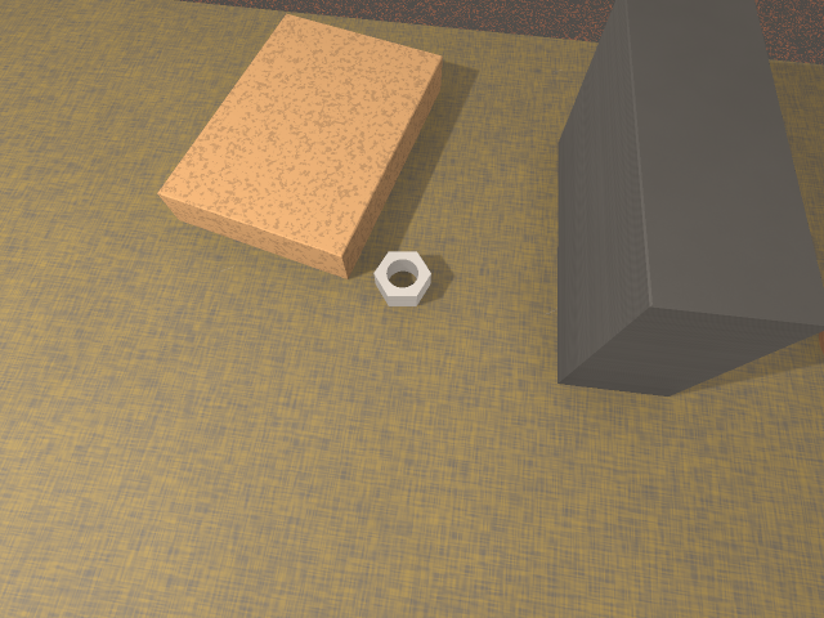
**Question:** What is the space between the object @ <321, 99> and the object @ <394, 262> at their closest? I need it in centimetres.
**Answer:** approximately 1.9 centimetres

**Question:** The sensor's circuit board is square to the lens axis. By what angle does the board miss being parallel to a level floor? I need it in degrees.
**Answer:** approximately 23 deg

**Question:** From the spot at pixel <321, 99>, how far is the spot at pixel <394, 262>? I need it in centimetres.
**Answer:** approximately 13.6 centimetres

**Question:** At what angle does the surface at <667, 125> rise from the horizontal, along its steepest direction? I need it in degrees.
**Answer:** approximately 0 deg

